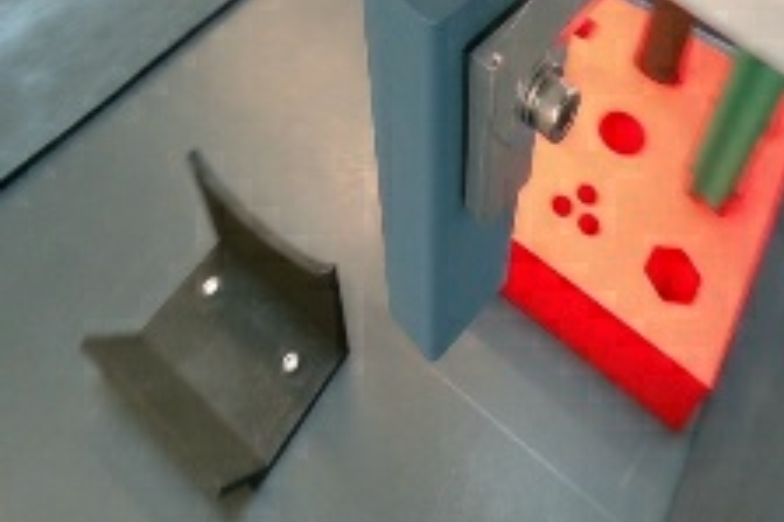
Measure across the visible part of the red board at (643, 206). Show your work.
Real span ~ 23.4 cm
Edges: (588, 358), (704, 42)
Span in pixels = sqrt((704 - 588)**2 + (358 - 42)**2) = 337 px
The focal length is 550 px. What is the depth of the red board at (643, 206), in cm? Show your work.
Depth = focal length * real span / span in pixels = 550 * 23.4 / 337 = 38.2 cm
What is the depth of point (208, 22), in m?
0.521
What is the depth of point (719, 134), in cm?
34.0
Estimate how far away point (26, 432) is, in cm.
33.7
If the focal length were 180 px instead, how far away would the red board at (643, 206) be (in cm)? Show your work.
Depth = focal length * real span / span in pixels = 180 * 23.4 / 337 = 12.5 cm
